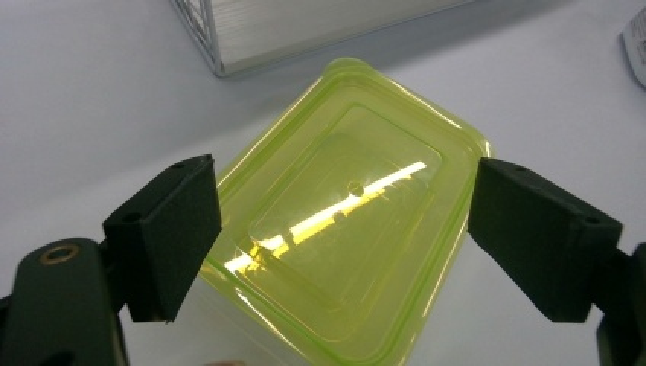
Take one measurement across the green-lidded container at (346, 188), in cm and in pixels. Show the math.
True size ~ 14.4 cm
Edge pixels: (241, 155), (444, 276)
Apparent size = sqrt((444 - 241)**2 + (276 - 155)**2) = 236 px
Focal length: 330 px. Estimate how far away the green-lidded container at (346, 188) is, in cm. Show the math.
Depth = focal length * true size / apparent size = 330 * 14.4 / 236 = 20.1 cm
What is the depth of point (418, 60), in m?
0.284
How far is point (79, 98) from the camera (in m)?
0.220
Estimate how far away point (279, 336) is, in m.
0.168
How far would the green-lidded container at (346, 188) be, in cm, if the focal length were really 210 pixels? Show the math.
Depth = focal length * true size / apparent size = 210 * 14.4 / 236 = 12.8 cm
